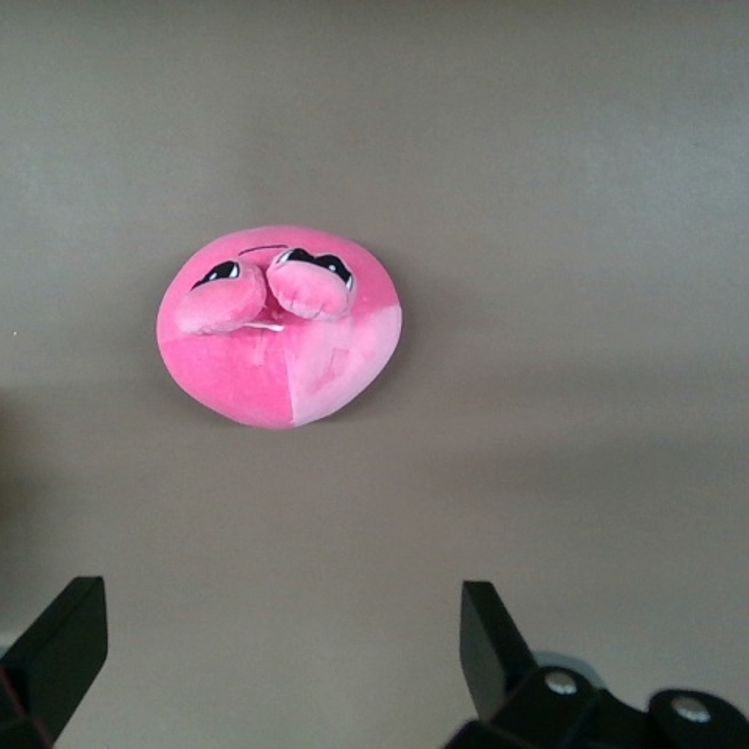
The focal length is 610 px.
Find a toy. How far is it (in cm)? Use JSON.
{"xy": [280, 334], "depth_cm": 40.3}
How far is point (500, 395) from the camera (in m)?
0.549
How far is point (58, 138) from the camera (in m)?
0.516
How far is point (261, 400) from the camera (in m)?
0.430
